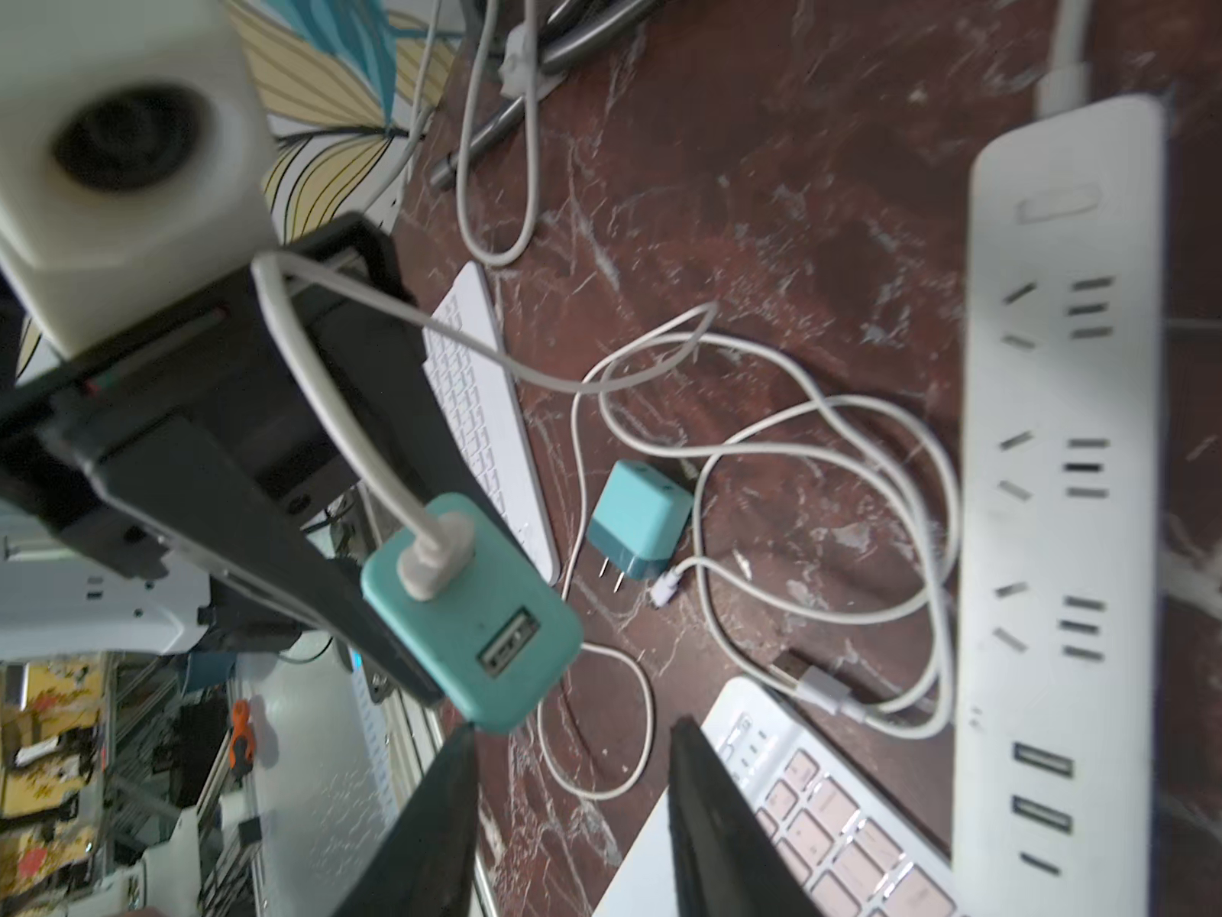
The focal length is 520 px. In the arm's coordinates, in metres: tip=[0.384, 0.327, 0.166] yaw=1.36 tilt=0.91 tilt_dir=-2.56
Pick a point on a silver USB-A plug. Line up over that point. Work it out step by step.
Silver USB-A plug: at (822, 683)
Where the gripper would land: (837, 624)
Offset right in the picture ≈ -0.005 m
Offset up in the picture ≈ -0.021 m
Picture right, in the arm's axes = (cos(yaw), sin(yaw)) = (cos(1.36), sin(1.36)) = (0.209, 0.978)
Picture up, in the arm's axes = (-sin(yaw), cos(yaw)) = (-0.978, 0.209)
Move = offset right * picture right + offset up * picture up = -0.005 * (0.209, 0.978) + (-0.021) * (-0.978, 0.209) = (0.019, -0.009) m
Target = tip + move = (0.384, 0.327) + (0.019, -0.009) = (0.403, 0.318) m
Distance to move = sqrt(0.019^2 + (-0.009)^2) = 0.021 m
Lined up already (within 0.02 m)? 0.021 >= 0.02, so no
